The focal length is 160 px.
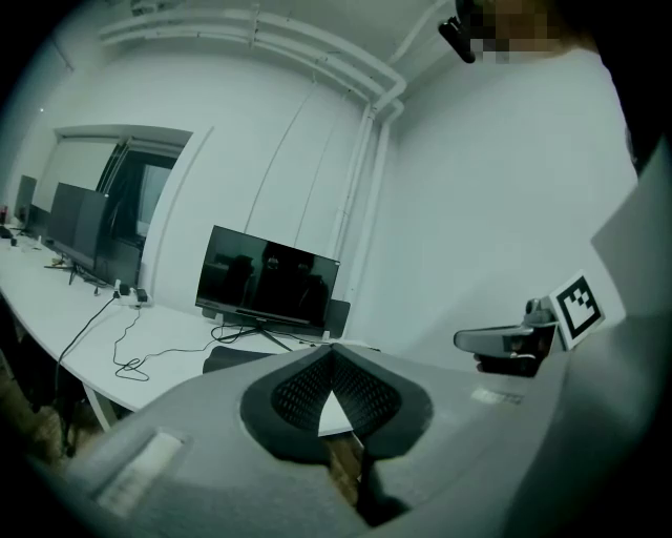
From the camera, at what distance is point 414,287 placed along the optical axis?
90.7cm

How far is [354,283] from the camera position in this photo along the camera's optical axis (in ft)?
3.416

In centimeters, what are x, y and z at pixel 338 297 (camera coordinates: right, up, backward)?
(3.3, -20.8, -106.9)

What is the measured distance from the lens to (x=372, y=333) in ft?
3.605

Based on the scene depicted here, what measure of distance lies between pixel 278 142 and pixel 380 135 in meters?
0.969

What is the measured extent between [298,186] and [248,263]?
61.2cm

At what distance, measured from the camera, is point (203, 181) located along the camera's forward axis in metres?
0.710

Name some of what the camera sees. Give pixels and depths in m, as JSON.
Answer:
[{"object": "mat", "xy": [233, 360], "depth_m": 0.463}]

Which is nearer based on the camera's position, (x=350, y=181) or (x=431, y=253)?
(x=431, y=253)

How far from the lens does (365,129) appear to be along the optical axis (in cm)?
108.7

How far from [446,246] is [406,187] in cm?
65.2

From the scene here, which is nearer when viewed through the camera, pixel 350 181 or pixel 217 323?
pixel 217 323

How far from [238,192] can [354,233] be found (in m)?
0.798

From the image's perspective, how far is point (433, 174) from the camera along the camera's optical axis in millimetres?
931

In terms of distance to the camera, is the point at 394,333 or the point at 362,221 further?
the point at 362,221

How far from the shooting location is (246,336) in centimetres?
67.1

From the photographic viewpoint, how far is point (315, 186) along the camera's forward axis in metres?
1.003

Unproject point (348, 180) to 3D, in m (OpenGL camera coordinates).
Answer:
(0.101, 0.613, -1.030)
